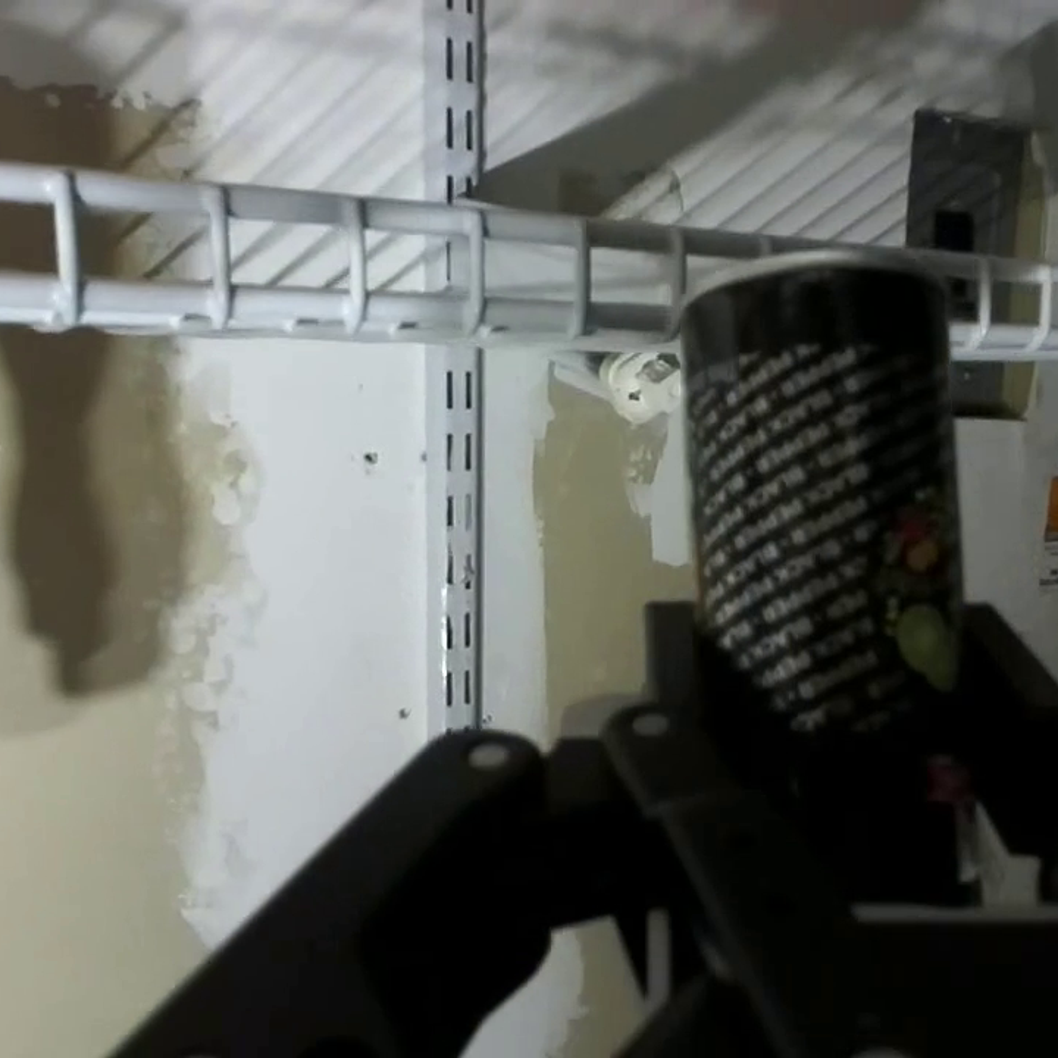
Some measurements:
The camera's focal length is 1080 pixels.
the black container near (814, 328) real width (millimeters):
36
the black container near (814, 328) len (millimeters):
66
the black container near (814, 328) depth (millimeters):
145
